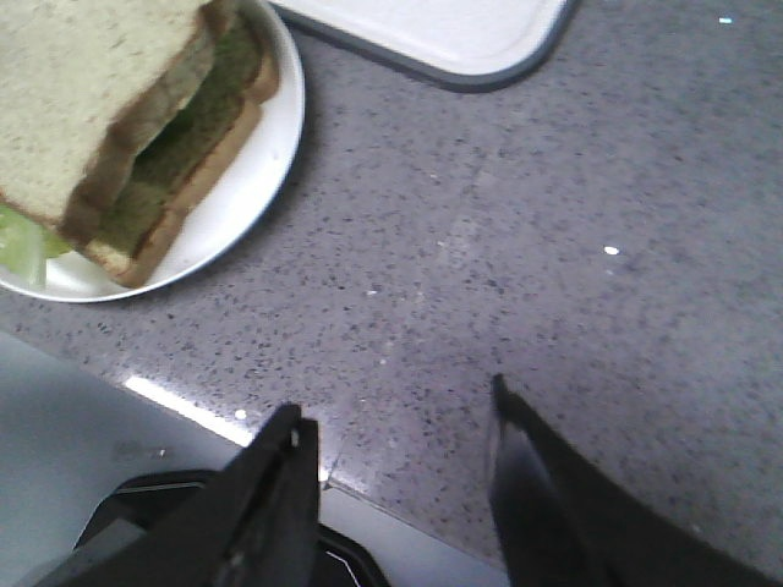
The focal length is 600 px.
How far should the hand move laterally to line up with the sandwich? Measure in centimeters. Digits only. Count right as positive.
-10.3
How far should the end effector advance along its axis to be level with the sandwich? Measure in centimeters. Digits only.
14.3
Where does the sandwich lie vertically with respect to the gripper's line of approach, according to the wrist camera? Measure in centimeters. Digits only. Count up as positive.
5.1
